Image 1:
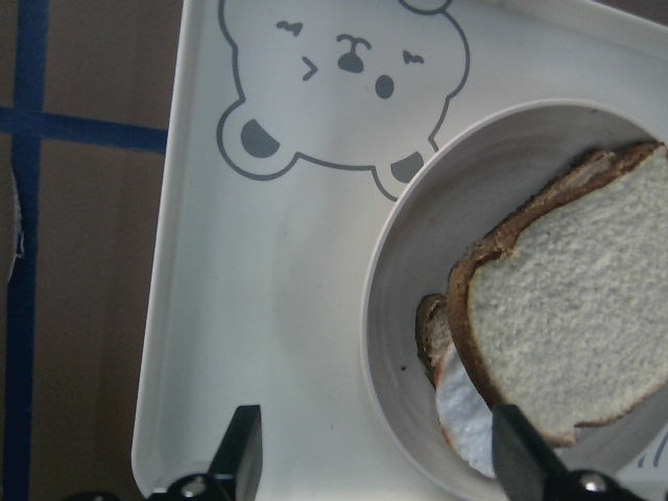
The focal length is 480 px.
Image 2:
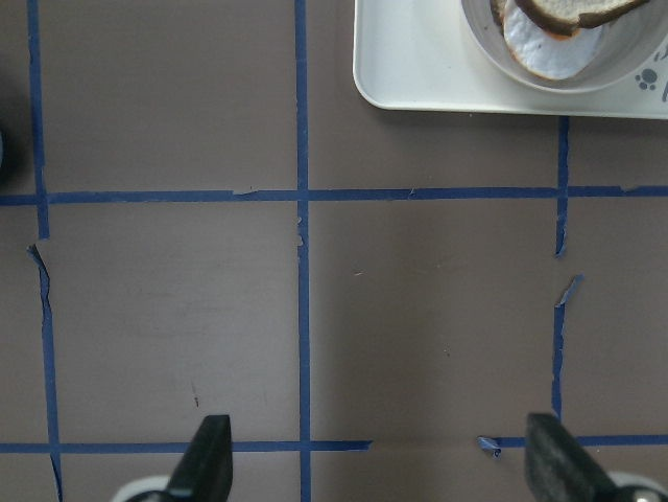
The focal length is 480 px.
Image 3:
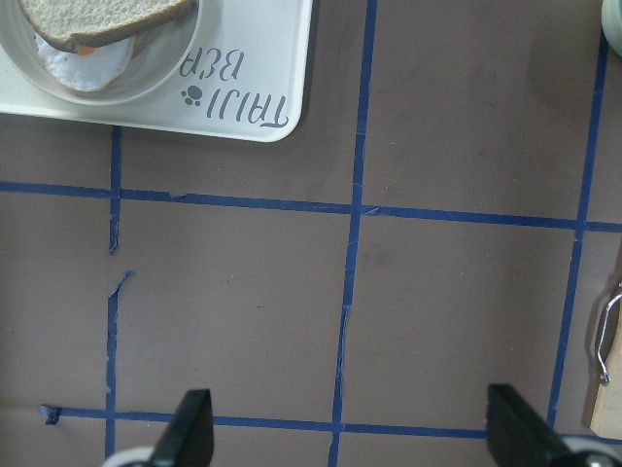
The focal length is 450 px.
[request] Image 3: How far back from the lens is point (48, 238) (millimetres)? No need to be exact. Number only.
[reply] 458
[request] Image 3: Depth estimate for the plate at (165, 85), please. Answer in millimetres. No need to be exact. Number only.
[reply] 445
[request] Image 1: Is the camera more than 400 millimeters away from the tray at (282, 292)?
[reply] no
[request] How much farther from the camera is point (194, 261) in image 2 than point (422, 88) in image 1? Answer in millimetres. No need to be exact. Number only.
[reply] 226
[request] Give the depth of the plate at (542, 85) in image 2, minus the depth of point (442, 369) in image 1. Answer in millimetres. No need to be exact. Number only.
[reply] 208
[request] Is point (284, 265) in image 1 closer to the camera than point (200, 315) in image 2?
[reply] yes
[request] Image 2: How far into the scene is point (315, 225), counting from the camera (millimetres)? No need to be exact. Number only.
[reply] 448
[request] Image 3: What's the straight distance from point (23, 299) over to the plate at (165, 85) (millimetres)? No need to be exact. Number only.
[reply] 264
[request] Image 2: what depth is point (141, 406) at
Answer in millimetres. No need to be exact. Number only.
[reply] 459
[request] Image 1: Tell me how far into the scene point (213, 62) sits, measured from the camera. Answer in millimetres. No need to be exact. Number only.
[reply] 199
